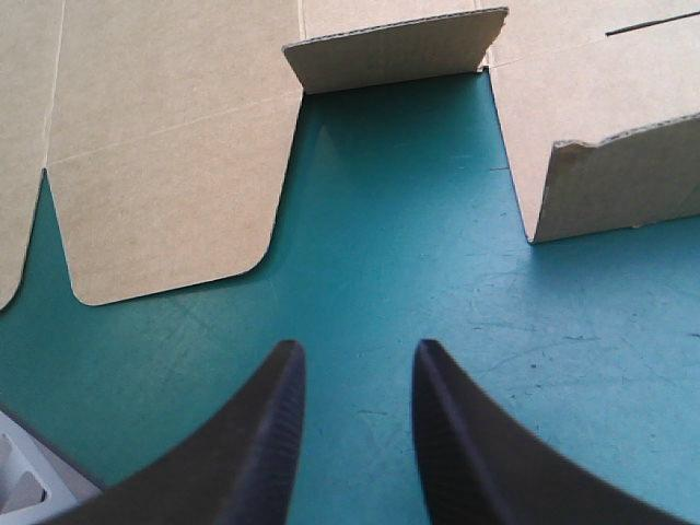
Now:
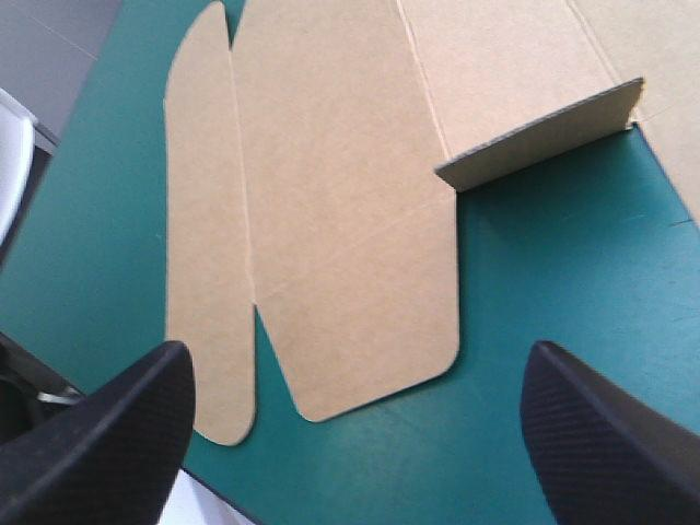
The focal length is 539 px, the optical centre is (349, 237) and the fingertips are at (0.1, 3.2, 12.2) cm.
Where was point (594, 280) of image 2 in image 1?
[409, 207]
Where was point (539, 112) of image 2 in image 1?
[404, 20]
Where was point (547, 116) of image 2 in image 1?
[410, 22]
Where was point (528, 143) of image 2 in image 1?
[385, 50]
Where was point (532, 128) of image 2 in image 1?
[392, 30]
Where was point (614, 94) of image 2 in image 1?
[477, 18]
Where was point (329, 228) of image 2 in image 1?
[155, 101]
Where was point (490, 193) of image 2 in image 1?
[337, 103]
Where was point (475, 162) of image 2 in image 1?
[328, 54]
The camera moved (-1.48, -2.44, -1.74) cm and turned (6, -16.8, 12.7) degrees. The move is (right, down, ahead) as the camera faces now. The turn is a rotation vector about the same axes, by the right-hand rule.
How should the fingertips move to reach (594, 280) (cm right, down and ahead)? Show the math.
Match in image 1: (409, 207)
Lens distortion: small
Corrected for the turn = (409, 207) rotated by (-6, 16.8, -12.7) degrees = (575, 231)
Disparity in y = 231 - 280 = -49 px
Pixels from centre = 231 - 237 = -6 px
Depth = (focal length * move down - pixels from centre * move ahead) / disparity = (539 * (-2.44) - (-6) * (-1.74)) / (-49) = (-1315.16 - 10.44) / (-49) = -1325.6 / (-49) = 27.1 cm
Right of the camera = (x - centre x) * depth / focal length = (594 - 349) * 27.1 / 539 = 12.3 cm
Down from the camera = (y - centre y) * depth / focal length = (280 - 237) * 27.1 / 539 = 2.2 cm
From the fingertips = (right, down, depth) - fingertips = (12.3, 2.2, 27.1) - (0.1, 3.2, 12.2) = (12.2, -1.0, 14.9) cm
Between the fingers? no
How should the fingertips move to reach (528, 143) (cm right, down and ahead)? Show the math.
Match in image 1: (385, 50)
Lens distortion: small
Corrected for the turn = (385, 50) rotated by (-6, 16.8, -12.7) degrees = (509, 82)
Disparity in y = 82 - 143 = -61 px
Pixels from centre = 82 - 237 = -155 px
Depth = (focal length * move down - pixels from centre * move ahead) / disparity = (539 * (-2.44) - (-155) * (-1.74)) / (-61) = (-1315.16 - 269.7) / (-61) = -1584.86 / (-61) = 26.0 cm
Right of the camera = (x - centre x) * depth / focal length = (528 - 349) * 26.0 / 539 = 8.6 cm
Down from the camera = (y - centre y) * depth / focal length = (143 - 237) * 26.0 / 539 = -4.5 cm
From the fingertips = (right, down, depth) - fingertips = (8.6, -4.5, 26.0) - (0.1, 3.2, 12.2) = (8.5, -7.7, 13.8) cm
Between the fingers? no
